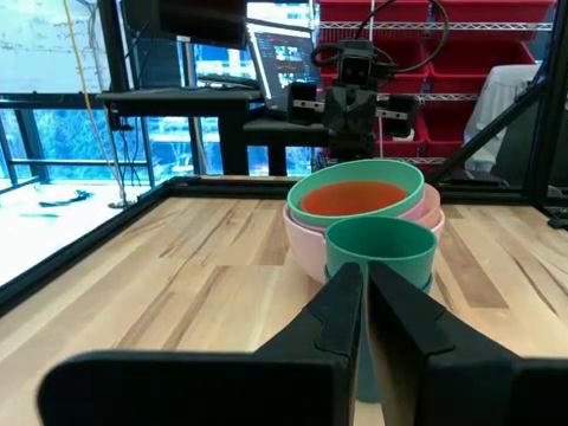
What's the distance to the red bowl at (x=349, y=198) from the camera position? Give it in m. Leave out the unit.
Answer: 0.48
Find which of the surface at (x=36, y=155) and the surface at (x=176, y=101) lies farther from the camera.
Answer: surface at (x=36, y=155)
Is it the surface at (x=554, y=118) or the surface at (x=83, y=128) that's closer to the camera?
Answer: surface at (x=554, y=118)
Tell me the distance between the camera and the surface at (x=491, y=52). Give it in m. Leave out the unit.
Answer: 1.95
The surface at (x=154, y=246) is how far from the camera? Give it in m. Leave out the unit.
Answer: 0.58
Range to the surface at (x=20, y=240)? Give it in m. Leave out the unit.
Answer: 2.77
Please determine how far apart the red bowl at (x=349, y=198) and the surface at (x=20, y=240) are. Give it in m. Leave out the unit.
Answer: 2.96
